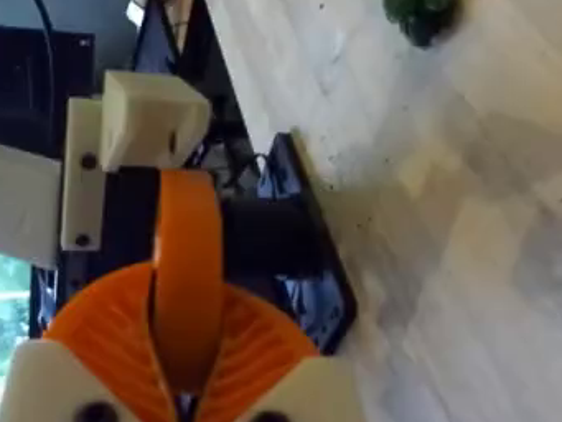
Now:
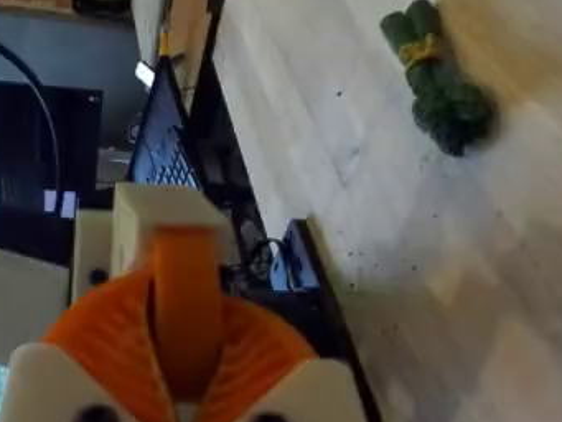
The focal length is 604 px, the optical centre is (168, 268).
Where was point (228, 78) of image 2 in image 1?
[217, 6]
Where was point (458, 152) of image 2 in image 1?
[426, 43]
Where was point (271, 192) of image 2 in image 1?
[259, 110]
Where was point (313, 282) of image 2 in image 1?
[297, 189]
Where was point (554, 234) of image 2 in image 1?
[507, 110]
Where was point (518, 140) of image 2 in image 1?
[479, 26]
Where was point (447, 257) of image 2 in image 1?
[416, 148]
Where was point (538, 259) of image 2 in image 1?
[493, 135]
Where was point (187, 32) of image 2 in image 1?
out of view
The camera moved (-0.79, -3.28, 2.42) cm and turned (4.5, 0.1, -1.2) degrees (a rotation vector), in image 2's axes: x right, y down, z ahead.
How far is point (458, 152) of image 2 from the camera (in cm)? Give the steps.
Match in image 1: (426, 43)
Lens distortion: small
Corrected for the turn = (426, 43) rotated by (-4.5, -0.1, 1.2) degrees = (422, 101)
Parallax in y = 101 - 152 = -51 px
Pixels from centre = 101 - 268 = -167 px
Depth = (focal length * move down - pixels from centre * move ahead) / parallax = (604 * (-3.28) - (-167) * 2.42) / (-51) = (-1981.12 - (-404.14)) / (-51) = -1576.98 / (-51) = 30.9 cm
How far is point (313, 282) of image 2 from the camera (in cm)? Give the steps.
Match in image 1: (297, 189)
Lens distortion: small
Corrected for the turn = (297, 189) rotated by (-4.5, -0.1, 1.2) degrees = (296, 240)
Parallax in y = 240 - 282 = -42 px
Pixels from centre = 240 - 268 = -28 px
Depth = (focal length * move down - pixels from centre * move ahead) / parallax = (604 * (-3.28) - (-28) * 2.42) / (-42) = (-1981.12 - (-67.76)) / (-42) = -1913.36 / (-42) = 45.6 cm
